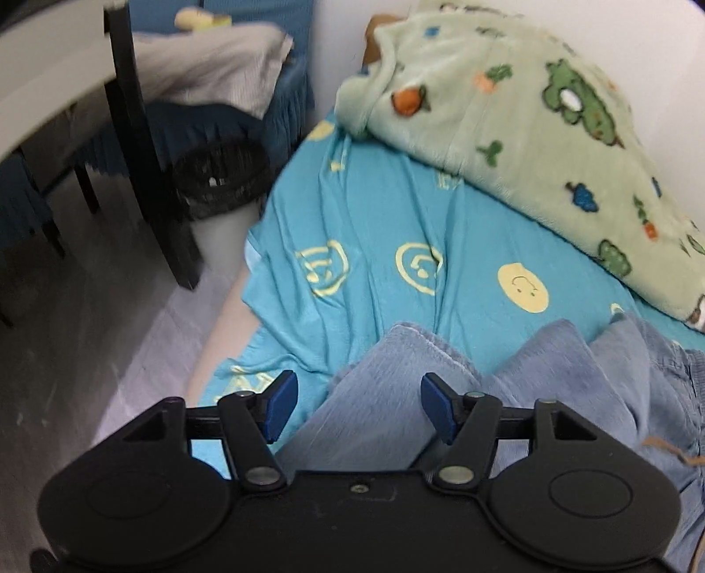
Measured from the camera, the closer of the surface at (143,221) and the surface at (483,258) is the surface at (483,258).
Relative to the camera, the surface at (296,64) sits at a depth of 0.685 metres.
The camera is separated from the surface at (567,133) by 0.375 metres.
